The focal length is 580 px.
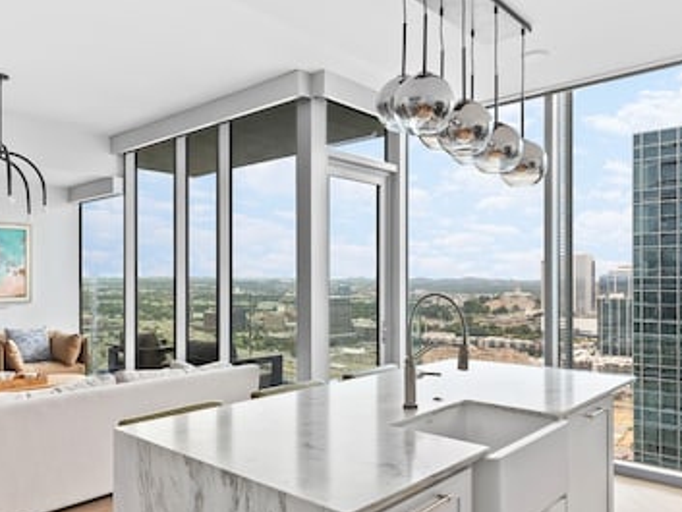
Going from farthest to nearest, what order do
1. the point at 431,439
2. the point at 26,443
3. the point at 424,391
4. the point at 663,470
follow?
the point at 663,470 > the point at 26,443 > the point at 424,391 > the point at 431,439

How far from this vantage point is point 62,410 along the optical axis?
3106 mm

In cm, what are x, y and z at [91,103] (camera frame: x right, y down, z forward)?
(-218, -132, 502)

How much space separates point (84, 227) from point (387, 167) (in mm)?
4181

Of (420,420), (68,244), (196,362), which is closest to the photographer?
(420,420)

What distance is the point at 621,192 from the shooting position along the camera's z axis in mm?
4044

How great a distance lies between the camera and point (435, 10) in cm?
300

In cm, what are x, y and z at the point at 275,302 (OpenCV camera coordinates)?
(-54, 38, 466)

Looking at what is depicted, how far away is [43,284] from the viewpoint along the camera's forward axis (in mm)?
6638

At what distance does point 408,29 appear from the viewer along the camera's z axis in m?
3.27

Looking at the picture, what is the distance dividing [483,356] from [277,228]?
6.32 ft

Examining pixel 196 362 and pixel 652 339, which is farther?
pixel 196 362

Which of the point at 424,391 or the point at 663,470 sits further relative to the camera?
the point at 663,470

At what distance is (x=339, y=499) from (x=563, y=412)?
3.89 ft

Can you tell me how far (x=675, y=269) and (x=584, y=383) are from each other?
1595 millimetres

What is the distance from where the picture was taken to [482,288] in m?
4.67

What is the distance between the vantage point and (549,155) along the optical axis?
4.35 m

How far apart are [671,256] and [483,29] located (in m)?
1.90

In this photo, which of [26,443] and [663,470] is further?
[663,470]

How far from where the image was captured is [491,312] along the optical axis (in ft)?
15.2

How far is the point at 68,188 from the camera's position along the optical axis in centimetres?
689

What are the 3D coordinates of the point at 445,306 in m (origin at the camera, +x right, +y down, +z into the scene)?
(0.85, 0.42, 4.82)

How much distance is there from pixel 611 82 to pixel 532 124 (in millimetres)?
590
